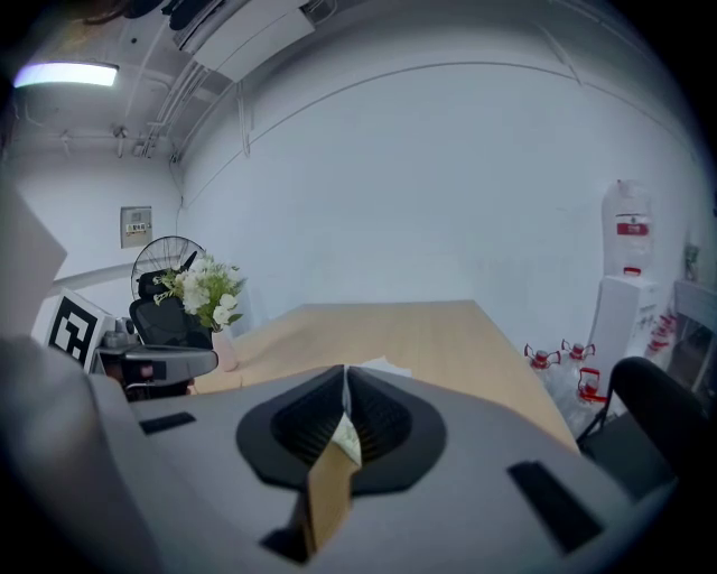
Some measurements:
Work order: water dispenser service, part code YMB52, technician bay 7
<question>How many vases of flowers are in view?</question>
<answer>One</answer>
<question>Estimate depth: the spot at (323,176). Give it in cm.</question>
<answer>86.8</answer>
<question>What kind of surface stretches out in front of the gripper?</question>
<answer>It is a light wood-coloured tabletop.</answer>
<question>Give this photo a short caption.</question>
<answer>Gripper view of a table and flowers</answer>
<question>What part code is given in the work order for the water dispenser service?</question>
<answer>The part code is YMB52.</answer>
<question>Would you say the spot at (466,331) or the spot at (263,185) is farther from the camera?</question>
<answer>spot at (263,185)</answer>
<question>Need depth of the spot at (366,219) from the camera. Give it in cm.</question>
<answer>83.3</answer>
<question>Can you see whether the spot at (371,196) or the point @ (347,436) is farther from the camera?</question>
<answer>spot at (371,196)</answer>
